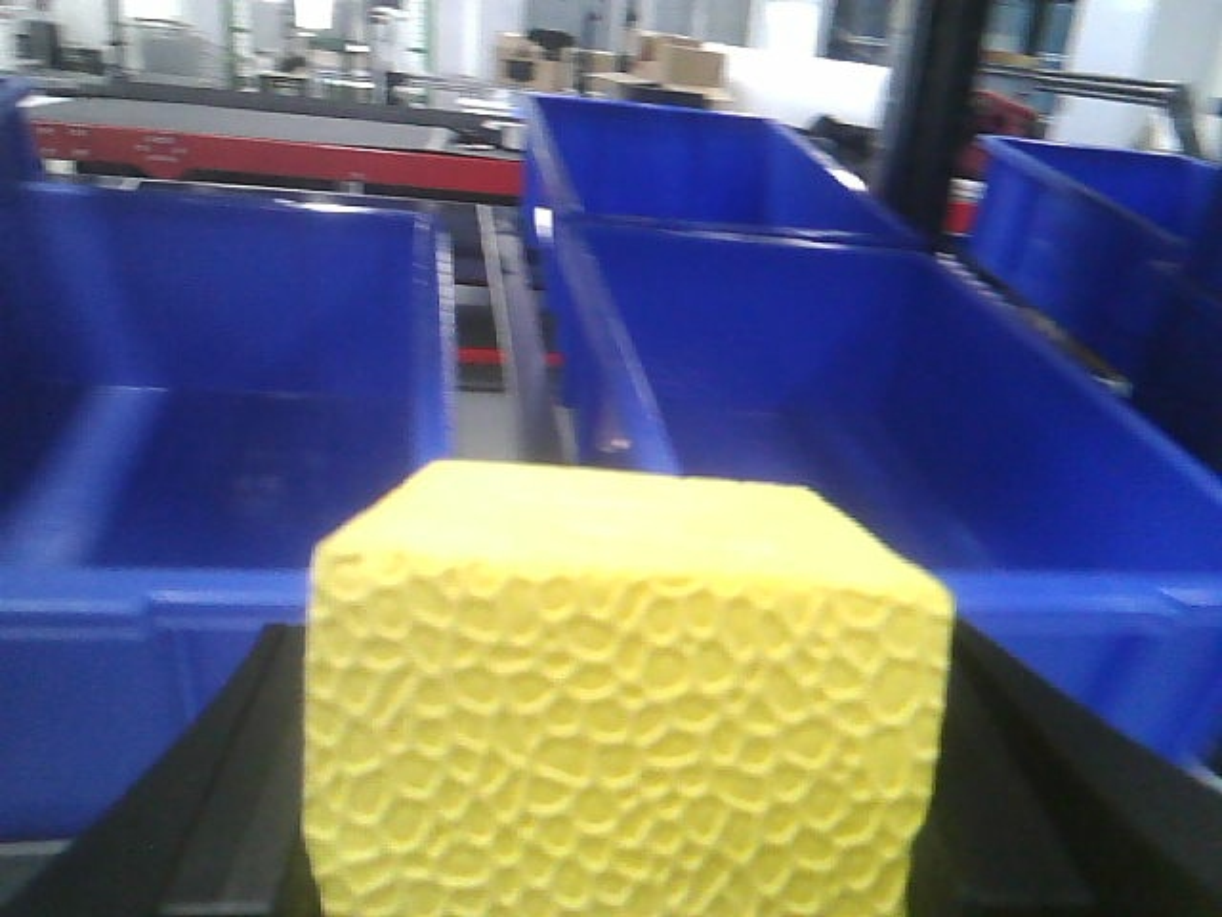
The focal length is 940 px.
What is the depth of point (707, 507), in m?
0.096
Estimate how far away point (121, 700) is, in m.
0.377
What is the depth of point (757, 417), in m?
0.887
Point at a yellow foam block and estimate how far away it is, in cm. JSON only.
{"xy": [604, 692], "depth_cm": 7.9}
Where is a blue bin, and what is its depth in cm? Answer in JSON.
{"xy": [863, 377], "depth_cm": 89.0}
